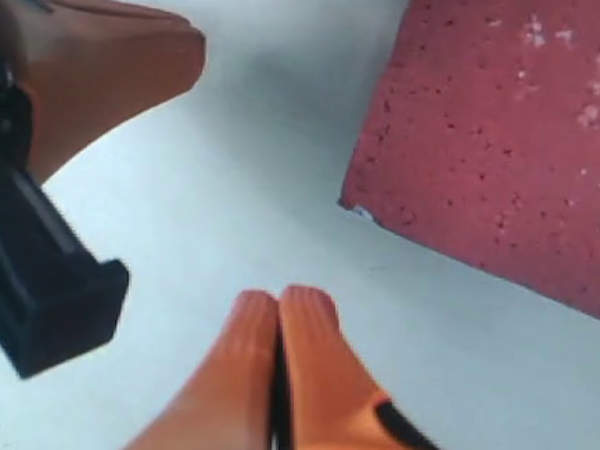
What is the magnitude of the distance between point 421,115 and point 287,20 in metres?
0.075

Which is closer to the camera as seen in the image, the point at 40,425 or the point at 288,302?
the point at 288,302

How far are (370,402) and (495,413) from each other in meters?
0.174

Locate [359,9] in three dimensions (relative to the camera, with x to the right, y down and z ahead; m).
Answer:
(0.020, -0.071, 0.220)

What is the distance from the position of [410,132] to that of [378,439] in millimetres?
116

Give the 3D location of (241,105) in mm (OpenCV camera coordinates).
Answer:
(-21, -43, 241)

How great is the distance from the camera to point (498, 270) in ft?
0.599

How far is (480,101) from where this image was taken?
0.564 ft

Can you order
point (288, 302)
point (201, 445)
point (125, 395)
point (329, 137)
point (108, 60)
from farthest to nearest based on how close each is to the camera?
point (125, 395) > point (329, 137) > point (108, 60) > point (288, 302) > point (201, 445)

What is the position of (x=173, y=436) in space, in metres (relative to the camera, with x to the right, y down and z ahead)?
(-0.013, 0.022, 0.075)

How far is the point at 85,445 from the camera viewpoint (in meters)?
0.305

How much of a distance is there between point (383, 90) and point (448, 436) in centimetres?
13.3

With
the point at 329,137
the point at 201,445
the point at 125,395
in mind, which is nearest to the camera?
the point at 201,445

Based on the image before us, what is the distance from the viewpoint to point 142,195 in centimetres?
26.4

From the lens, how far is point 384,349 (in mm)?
249

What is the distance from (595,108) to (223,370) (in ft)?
0.392

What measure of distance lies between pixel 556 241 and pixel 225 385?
11.7 cm

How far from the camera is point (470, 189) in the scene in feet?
0.587

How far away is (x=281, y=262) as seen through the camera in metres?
0.253

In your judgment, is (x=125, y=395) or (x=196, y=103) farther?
(x=125, y=395)

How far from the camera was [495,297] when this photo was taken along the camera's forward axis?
0.231 metres

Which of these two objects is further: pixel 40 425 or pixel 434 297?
pixel 40 425

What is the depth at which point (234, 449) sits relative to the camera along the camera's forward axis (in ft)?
0.239
